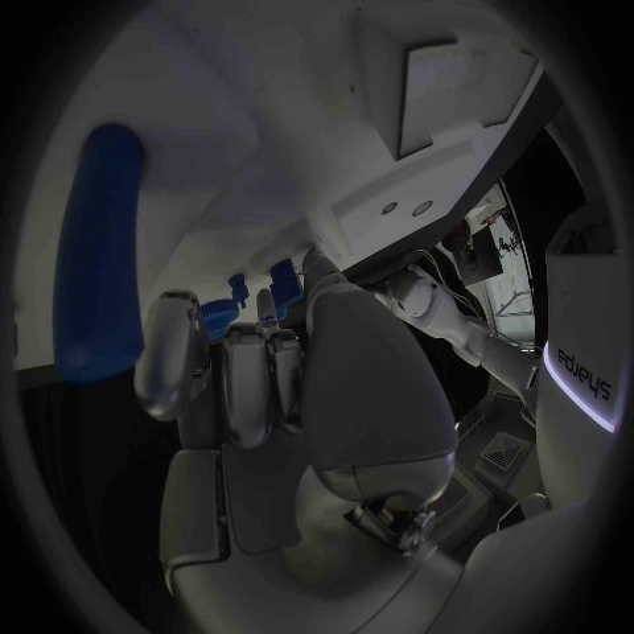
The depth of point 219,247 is 3.6 in.
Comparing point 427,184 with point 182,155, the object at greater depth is point 427,184.
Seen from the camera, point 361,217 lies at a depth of 4.7 in.
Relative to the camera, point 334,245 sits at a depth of 6.3 in.
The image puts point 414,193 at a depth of 4.4 in.
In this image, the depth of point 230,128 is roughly 1.2 in.
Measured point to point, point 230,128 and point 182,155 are 0.5 in apart.
